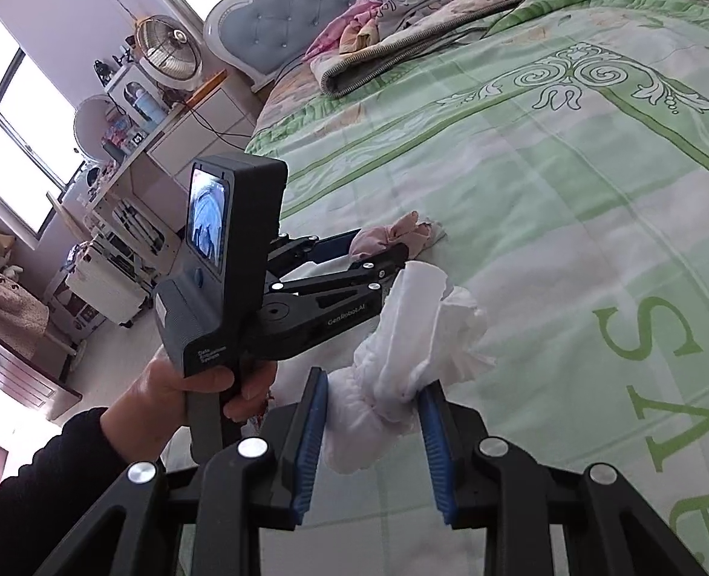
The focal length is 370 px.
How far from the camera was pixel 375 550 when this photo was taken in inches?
6.60

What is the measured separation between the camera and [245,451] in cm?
7.6

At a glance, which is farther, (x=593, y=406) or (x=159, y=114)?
(x=159, y=114)

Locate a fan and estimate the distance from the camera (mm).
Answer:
(169, 48), 1426 mm

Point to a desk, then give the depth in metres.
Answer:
[172,132], 1.667 metres

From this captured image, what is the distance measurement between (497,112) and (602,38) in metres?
0.253

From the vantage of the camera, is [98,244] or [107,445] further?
[98,244]

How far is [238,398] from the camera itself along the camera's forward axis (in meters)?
0.233

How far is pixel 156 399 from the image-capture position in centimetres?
22.0

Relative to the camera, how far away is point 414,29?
0.647m

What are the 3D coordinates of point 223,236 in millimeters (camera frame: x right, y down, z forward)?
(-64, -25, 172)

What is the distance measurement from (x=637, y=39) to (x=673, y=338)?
1.498ft

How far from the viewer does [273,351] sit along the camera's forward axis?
195mm

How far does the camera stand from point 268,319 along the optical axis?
0.198m

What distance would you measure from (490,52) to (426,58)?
16.7 cm

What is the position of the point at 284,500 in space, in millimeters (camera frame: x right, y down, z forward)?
(-15, 43, 66)

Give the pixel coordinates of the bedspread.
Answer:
(614, 193)

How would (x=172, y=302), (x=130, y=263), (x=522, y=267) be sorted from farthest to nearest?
(x=130, y=263) → (x=522, y=267) → (x=172, y=302)

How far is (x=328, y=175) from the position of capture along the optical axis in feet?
1.584

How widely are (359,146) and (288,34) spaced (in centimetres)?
160.4
